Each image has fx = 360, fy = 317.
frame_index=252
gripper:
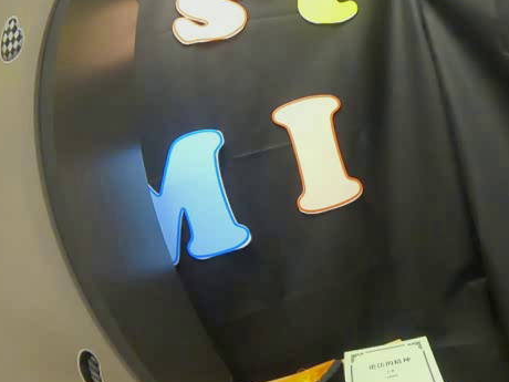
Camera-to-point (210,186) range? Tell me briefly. Along the camera's viewing axis, point (210,186) is 79.2cm out.
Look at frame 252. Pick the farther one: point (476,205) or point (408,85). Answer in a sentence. Of point (476,205) and point (408,85), the more distant from the viewpoint is point (408,85).
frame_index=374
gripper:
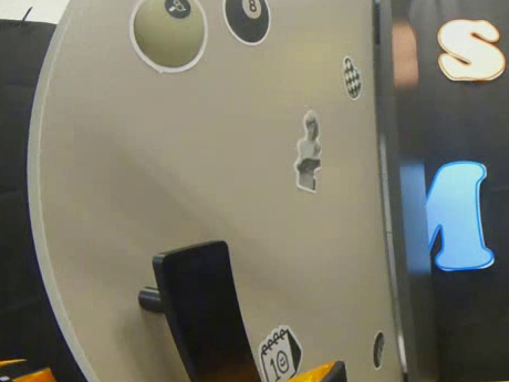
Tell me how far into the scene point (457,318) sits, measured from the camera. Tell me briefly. The estimated depth of point (457,318) from the camera is 69.8cm.
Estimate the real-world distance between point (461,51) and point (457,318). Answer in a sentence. In the real scene, point (461,51) and point (457,318) are separated by 77.9cm, point to point.
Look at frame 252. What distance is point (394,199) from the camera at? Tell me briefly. The distance from the camera to point (394,199) is 82.3cm.
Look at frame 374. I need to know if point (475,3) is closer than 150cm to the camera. yes
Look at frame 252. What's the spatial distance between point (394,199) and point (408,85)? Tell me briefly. Taking depth into account, point (394,199) and point (408,85) are 33.5cm apart.
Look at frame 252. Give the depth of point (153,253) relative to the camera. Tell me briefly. Point (153,253) is at a depth of 51.6cm.
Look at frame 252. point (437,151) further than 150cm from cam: no
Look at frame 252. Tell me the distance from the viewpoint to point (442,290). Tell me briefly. Point (442,290) lies at roughly 77.6cm from the camera.
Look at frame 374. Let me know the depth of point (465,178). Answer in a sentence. From where the picture was taken, point (465,178) is about 70.1cm away.
